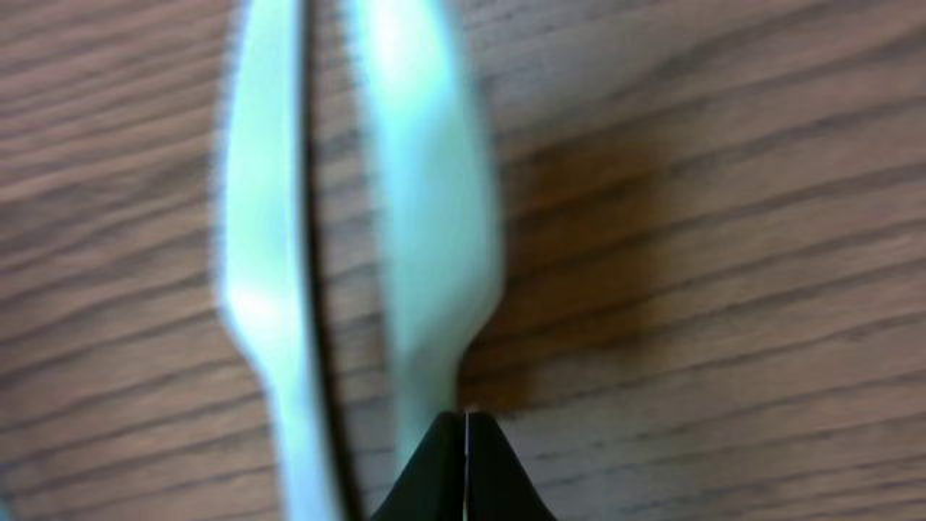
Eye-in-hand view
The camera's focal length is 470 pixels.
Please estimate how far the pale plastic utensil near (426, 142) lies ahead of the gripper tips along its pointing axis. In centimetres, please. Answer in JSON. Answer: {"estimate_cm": 2.2}
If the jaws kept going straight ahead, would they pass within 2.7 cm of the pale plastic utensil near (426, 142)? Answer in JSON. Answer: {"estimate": false}
